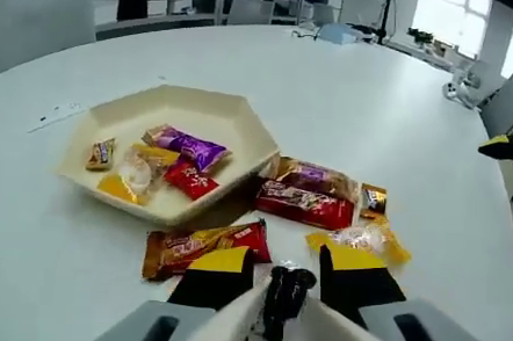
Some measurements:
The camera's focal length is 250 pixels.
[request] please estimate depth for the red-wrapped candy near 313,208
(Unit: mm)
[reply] approximately 185 mm
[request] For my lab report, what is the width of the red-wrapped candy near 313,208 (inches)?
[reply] approximately 1.0 in
